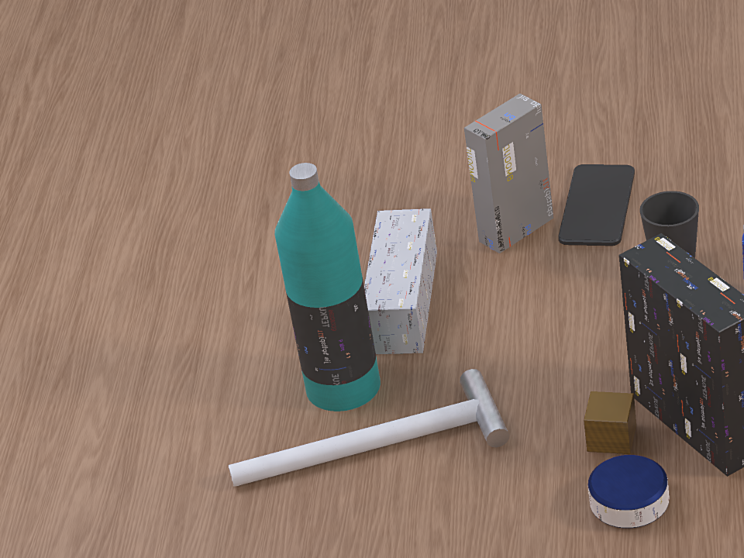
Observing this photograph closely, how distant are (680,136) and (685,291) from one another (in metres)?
0.61

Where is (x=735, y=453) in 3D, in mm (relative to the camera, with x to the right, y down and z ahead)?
(391, 188, 2547)

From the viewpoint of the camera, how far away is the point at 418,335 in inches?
109.28

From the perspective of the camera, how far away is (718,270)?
2840mm

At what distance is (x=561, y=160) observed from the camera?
3060 millimetres

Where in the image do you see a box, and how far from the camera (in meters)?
(401, 280), 2.795 meters

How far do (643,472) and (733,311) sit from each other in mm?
207

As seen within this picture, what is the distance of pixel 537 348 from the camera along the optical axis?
9.092 ft

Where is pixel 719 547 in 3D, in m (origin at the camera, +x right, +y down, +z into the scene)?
(0.364, 0.281, 2.479)

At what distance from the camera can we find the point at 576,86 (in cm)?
318.8

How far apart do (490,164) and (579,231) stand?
16.0 cm

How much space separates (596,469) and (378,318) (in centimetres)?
35.7

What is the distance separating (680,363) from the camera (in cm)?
254.2

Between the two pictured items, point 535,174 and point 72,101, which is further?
point 72,101

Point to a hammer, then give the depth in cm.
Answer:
[384, 435], 265.6 cm

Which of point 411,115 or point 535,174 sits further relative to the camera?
point 411,115

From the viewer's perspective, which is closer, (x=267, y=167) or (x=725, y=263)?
(x=725, y=263)

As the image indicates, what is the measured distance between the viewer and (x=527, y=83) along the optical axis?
3209mm

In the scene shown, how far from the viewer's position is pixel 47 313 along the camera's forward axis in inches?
116.12
